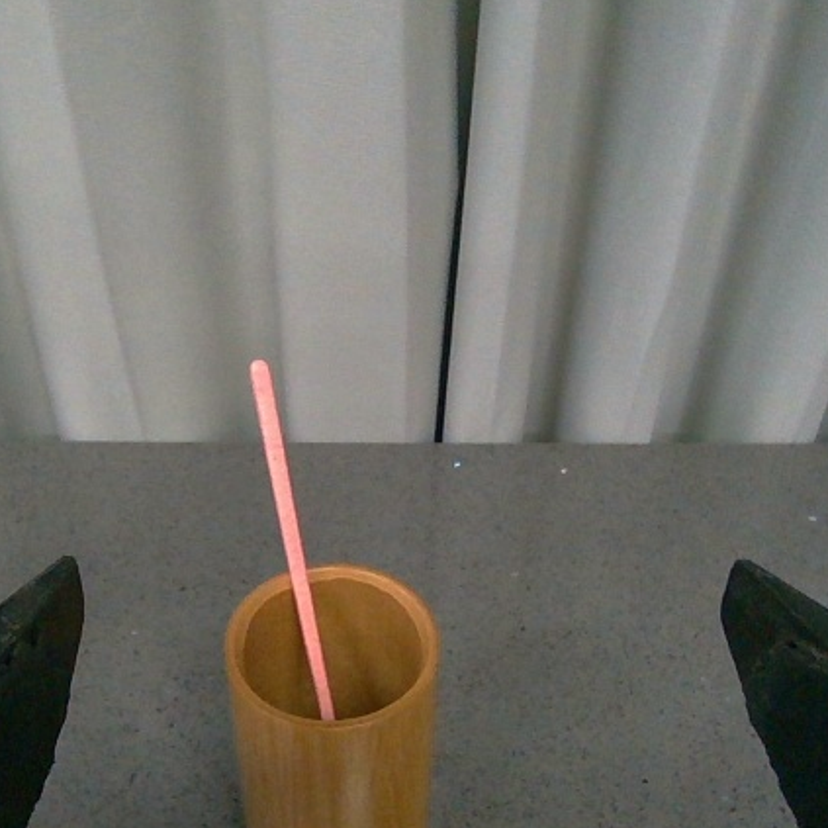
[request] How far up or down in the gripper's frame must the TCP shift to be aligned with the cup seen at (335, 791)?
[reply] The up/down move of the end effector in its own frame that lines it up with the cup seen at (335, 791) is 182 millimetres down.
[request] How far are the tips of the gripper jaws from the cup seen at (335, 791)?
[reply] From the fingertips, the distance to the cup seen at (335, 791) comes to 204 millimetres.
